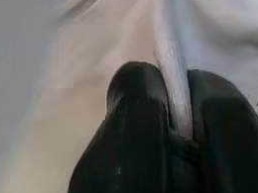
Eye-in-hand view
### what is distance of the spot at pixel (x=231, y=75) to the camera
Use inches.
4.0 in

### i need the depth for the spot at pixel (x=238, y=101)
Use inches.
3.0 in

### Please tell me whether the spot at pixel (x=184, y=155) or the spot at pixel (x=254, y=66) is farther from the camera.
the spot at pixel (x=254, y=66)

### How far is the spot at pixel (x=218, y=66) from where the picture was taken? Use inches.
4.0 in

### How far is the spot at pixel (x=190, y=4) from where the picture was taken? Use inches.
4.2 in

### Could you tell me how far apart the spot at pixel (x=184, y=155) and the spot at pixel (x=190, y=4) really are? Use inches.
1.9 in

